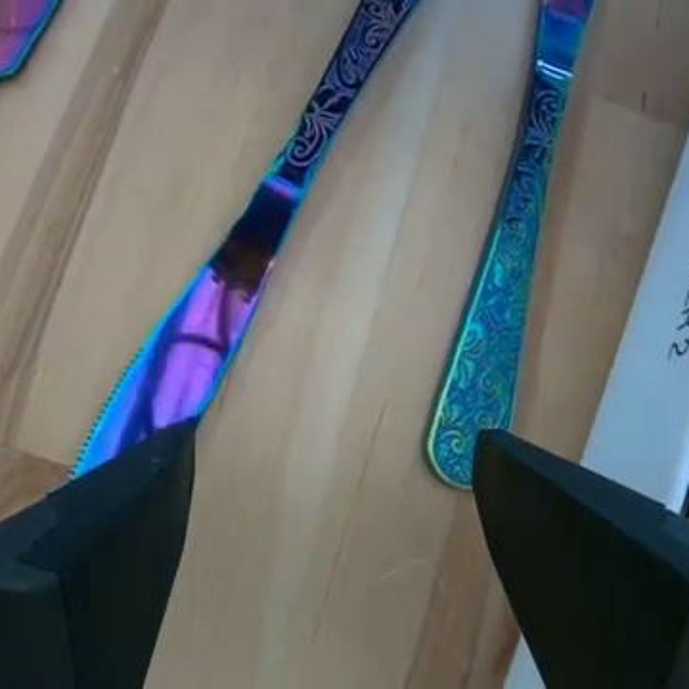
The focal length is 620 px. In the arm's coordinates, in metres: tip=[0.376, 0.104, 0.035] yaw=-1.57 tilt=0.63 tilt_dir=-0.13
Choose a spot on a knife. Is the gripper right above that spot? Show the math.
Knife: pixel (169, 383)
Going straight down, the gripper lands at: (309, 474)
Gap right in the picture ≈ -0.033 m
Gap up in the picture ≈ 0.020 m
Picture right, in the arm's axes = (cos(yaw), sin(yaw)) = (cos(-1.57), sin(-1.57)) = (0.001, -1.000)
Picture up, in the arm's axes = (-sin(yaw), cos(yaw)) = (1.000, 0.001)
Move = gap right × picture right + gap up × picture up = -0.033 × (0.001, -1.000) + 0.020 × (1.000, 0.001) = (0.020, 0.033) m
Goal = tip + move = (0.376, 0.104) + (0.020, 0.033) = (0.396, 0.137) m
Distance to move = √(0.020² + 0.033²) = 0.039 m
Lined up (within 0.02 m)? 0.039 ≥ 0.02, so no
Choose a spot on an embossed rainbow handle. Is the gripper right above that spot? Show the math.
Embossed rainbow handle: pixel (475, 402)
Going straight down, the gripper lands at: (309, 474)
Gap right in the picture ≈ 0.040 m
Gap up in the picture ≈ 0.017 m
Picture right, in the arm's axes = (cos(yaw), sin(yaw)) = (cos(-1.57), sin(-1.57)) = (0.001, -1.000)
Picture up, in the arm's axes = (-sin(yaw), cos(yaw)) = (1.000, 0.001)
Move = gap right × picture right + gap up × picture up = 0.040 × (0.001, -1.000) + 0.017 × (1.000, 0.001) = (0.017, -0.040) m
Goal = tip + move = (0.376, 0.104) + (0.017, -0.040) = (0.393, 0.064) m
Distance to move = √(0.017² + (-0.040)²) = 0.043 m
Lined up (within 0.02 m)? 0.043 ≥ 0.02, so no
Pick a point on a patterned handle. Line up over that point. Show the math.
Patterned handle: pixel (353, 46)
Going straight down, the gripper lands at: (309, 474)
Gap right in the picture ≈ 0.012 m
Gap up in the picture ≈ 0.112 m
Picture right, in the arm's axes = (cos(yaw), sin(yaw)) = (cos(-1.57), sin(-1.57)) = (0.001, -1.000)
Picture up, in the arm's axes = (-sin(yaw), cos(yaw)) = (1.000, 0.001)
Move = gap right × picture right + gap up × picture up = 0.012 × (0.001, -1.000) + 0.112 × (1.000, 0.001) = (0.112, -0.012) m
Goal = tip + move = (0.376, 0.104) + (0.112, -0.012) = (0.488, 0.092) m
Distance to move = √(0.112² + (-0.012)²) = 0.113 m
Lined up already (within 0.02 m)? 0.113 ≥ 0.02, so no
